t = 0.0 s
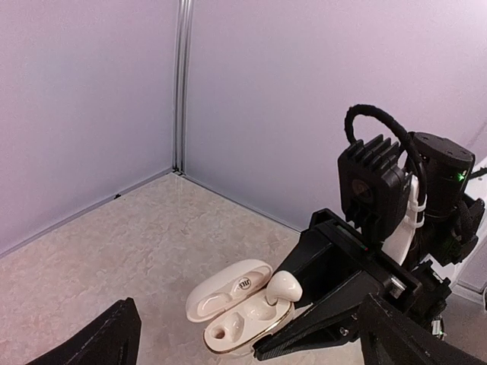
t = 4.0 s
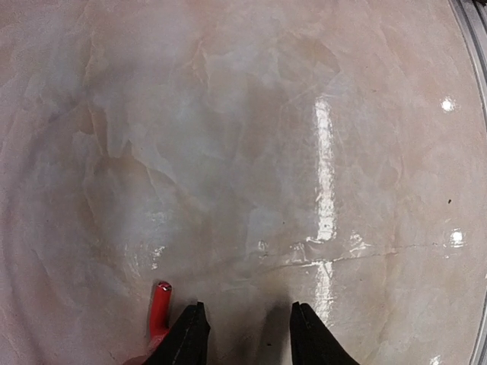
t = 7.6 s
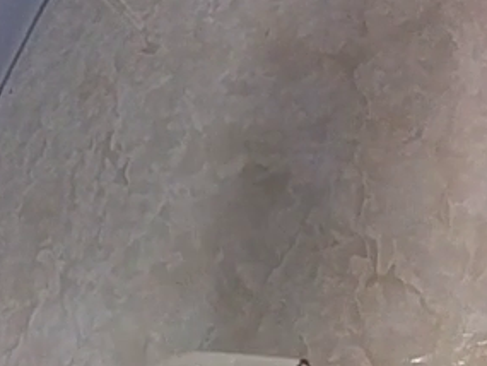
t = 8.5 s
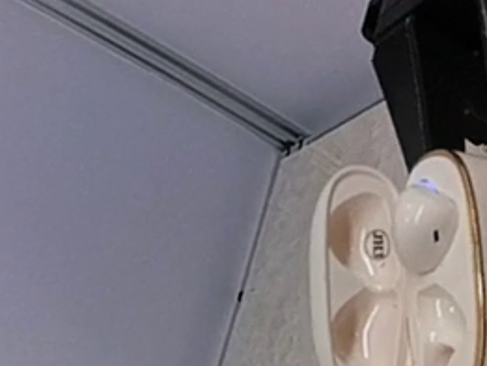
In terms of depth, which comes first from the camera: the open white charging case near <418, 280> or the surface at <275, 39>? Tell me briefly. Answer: The open white charging case near <418, 280>, it seems.
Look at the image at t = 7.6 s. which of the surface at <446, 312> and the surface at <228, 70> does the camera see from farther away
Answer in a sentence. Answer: My answer is the surface at <228, 70>.
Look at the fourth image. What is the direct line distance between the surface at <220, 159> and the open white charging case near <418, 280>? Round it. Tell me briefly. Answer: Roughly 0.78m in a straight line.
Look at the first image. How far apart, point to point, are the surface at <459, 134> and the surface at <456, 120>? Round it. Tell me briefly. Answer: About 0.03m, straight-line.
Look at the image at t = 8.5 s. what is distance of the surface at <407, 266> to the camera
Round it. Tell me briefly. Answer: 0.13m or so.
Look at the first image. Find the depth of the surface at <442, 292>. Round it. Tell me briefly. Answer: 0.31m, roughly.
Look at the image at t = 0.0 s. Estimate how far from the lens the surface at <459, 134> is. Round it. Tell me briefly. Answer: Roughly 0.43m from the viewpoint.
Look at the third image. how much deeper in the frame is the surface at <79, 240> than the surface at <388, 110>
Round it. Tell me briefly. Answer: Approximately 0.09m.
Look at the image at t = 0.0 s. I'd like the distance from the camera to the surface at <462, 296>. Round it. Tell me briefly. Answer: Roughly 0.46m.
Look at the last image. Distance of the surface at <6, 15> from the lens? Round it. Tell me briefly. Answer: 0.81m, roughly.
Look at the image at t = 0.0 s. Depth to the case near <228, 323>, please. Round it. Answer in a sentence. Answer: I'd estimate 0.13m.
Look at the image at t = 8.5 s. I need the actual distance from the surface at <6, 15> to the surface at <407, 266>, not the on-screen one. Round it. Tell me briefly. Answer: Approximately 0.79m.
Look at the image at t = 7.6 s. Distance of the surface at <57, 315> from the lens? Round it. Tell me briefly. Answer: Roughly 0.45m from the viewpoint.
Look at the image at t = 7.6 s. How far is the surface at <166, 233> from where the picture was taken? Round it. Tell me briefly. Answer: Approximately 0.44m.
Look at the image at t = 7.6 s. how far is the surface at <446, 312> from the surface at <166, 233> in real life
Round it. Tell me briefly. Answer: Around 0.21m.
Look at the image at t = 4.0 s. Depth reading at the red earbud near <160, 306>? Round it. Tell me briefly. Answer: Roughly 0.09m.
